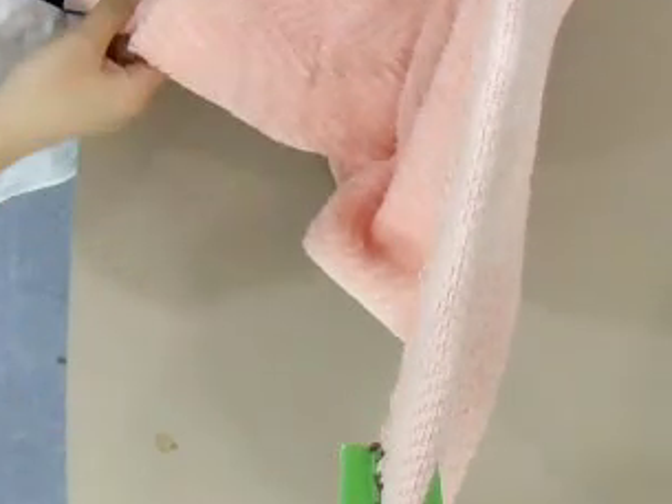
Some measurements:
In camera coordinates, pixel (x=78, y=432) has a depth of 0.65m.
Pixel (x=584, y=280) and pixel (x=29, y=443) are 1.68m apart.
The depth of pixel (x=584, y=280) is 0.50m.
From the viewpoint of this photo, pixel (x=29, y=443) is 1.84m away.
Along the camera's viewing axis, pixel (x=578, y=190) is 0.49m out.
